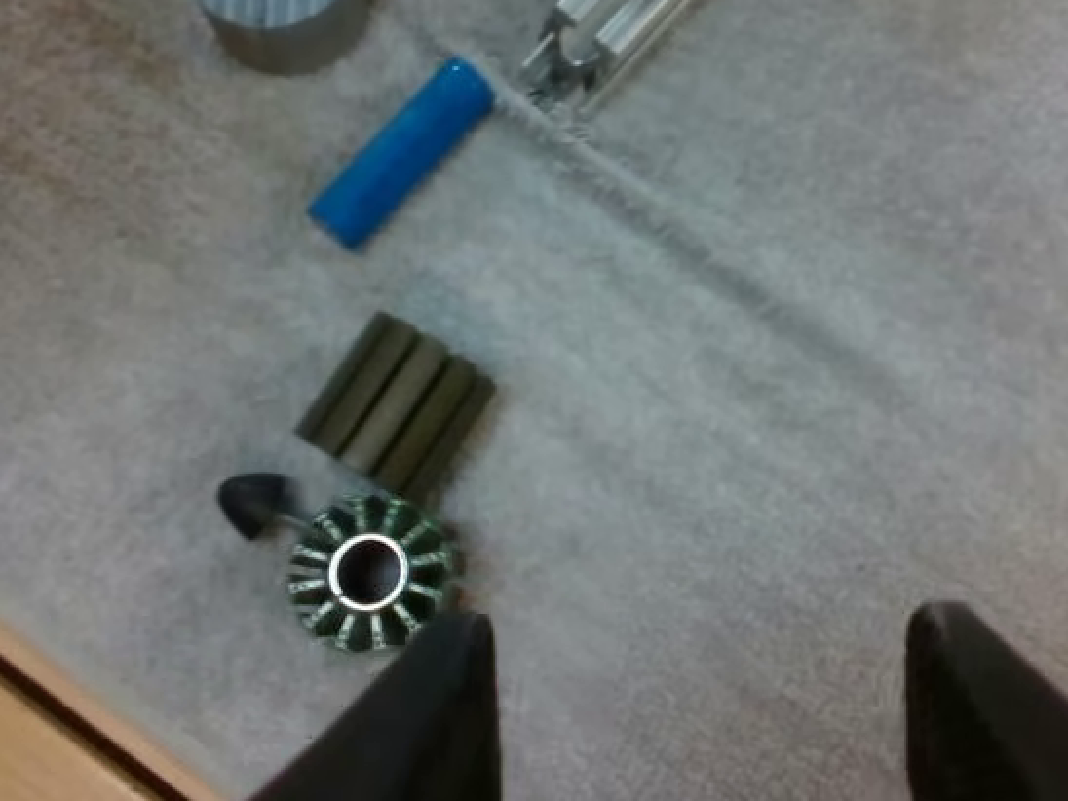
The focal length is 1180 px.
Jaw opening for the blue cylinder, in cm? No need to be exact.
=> 2cm
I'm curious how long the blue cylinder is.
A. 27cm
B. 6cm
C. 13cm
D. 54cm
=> B
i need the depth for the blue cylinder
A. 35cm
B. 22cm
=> A
